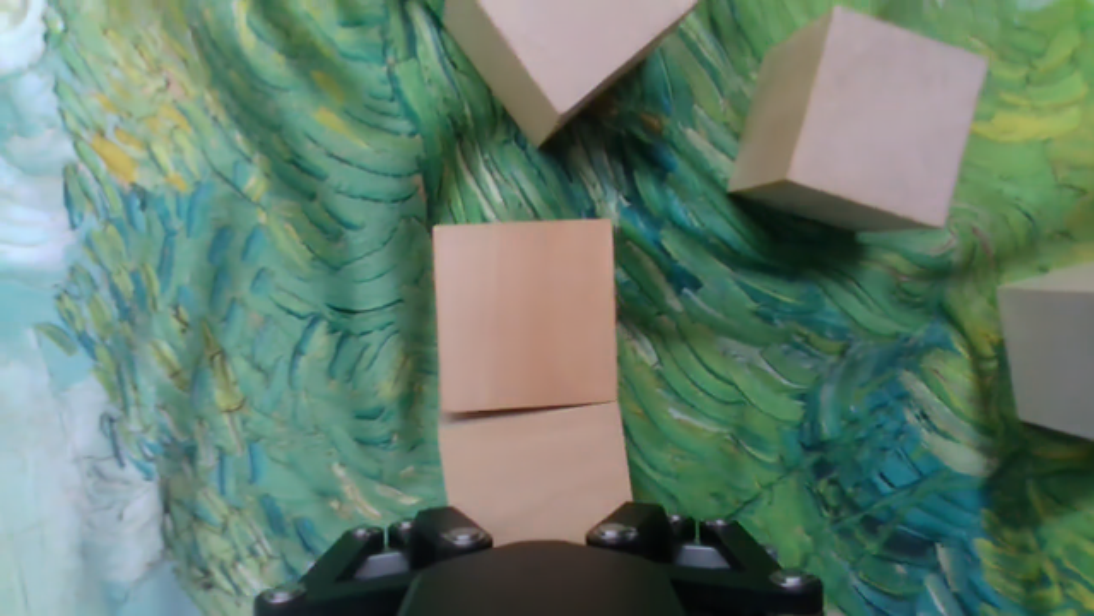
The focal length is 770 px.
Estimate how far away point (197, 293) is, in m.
0.285
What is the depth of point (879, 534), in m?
0.327
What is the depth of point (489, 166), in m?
0.297
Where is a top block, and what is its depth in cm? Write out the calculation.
Location: (867, 91)
Endpoints: (755, 94), (963, 150)
Span in pixels = sqrt((963 - 755)^2 + (150 - 94)^2) = 215 px
True span ≈ 7.6 cm
Distance from the camera = focal length * true span / span in pixels = 770 * 7.6 / 215 = 27.2 cm
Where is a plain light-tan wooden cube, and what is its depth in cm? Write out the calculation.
Location: (522, 272)
Endpoints: (522, 222), (529, 407)
Span in pixels = sqrt((529 - 522)^2 + (407 - 222)^2) = 185 px
True span ≈ 5.9 cm
Distance from the camera = focal length * true span / span in pixels = 770 * 5.9 / 185 = 24.6 cm
